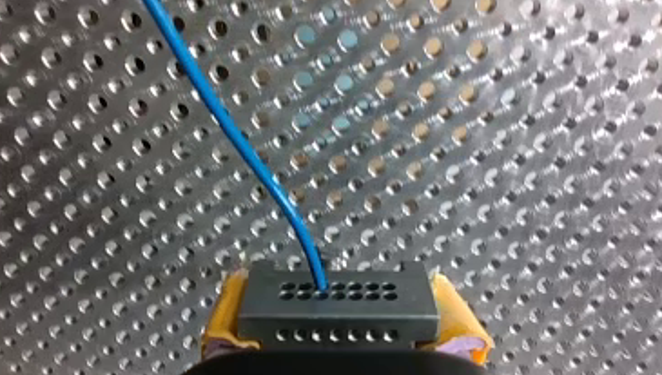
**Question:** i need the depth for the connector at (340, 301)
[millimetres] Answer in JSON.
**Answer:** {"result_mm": 115}

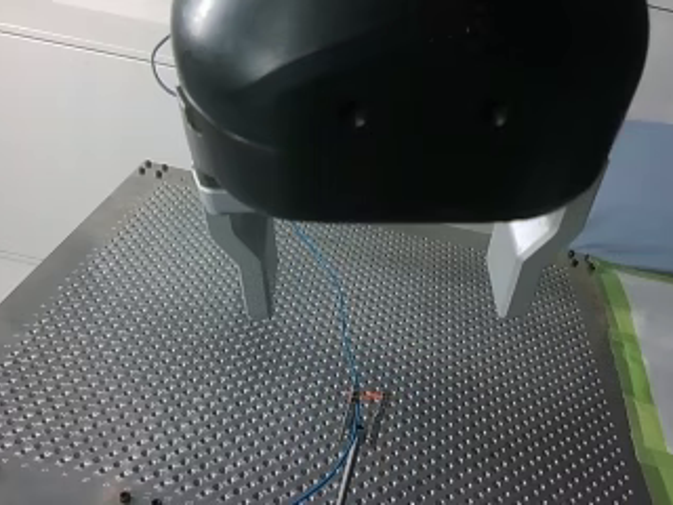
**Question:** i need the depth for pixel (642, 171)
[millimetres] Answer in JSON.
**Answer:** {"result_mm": 1325}

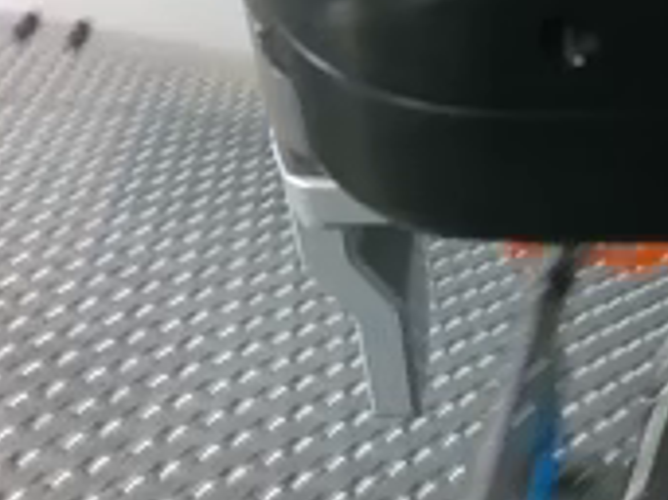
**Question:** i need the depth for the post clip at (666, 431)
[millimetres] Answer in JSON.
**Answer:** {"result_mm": 166}

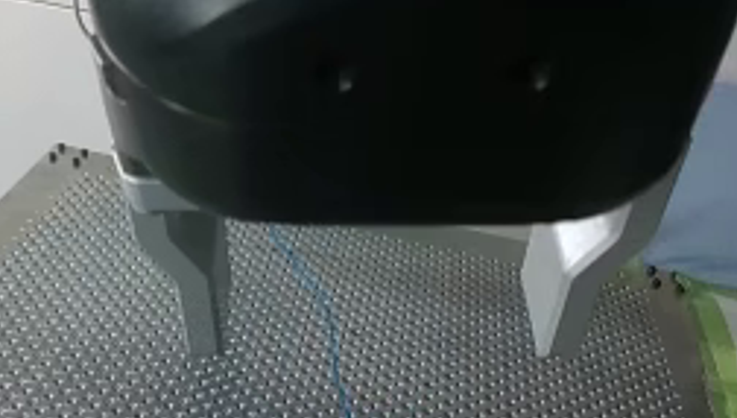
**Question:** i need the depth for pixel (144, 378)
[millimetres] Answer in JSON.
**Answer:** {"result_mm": 786}

